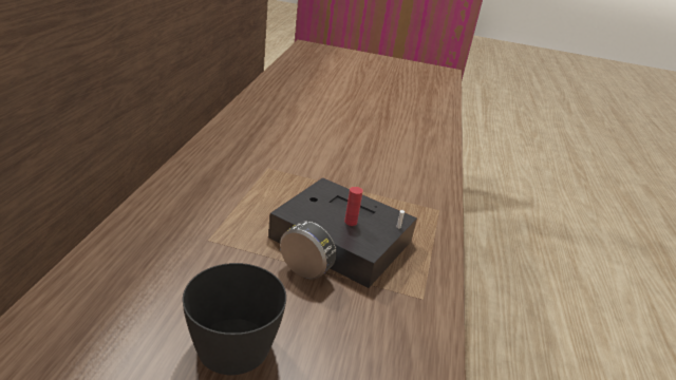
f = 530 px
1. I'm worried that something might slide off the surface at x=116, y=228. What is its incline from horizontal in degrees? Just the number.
0
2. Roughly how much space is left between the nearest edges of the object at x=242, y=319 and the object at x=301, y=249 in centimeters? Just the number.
10.2
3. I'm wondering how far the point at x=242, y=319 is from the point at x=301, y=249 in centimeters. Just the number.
13.3
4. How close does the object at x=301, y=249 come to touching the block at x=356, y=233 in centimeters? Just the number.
1.4
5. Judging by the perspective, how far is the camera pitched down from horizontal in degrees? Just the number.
31
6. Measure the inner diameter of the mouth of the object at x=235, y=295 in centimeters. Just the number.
12.0
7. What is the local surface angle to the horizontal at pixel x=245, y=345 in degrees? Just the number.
82
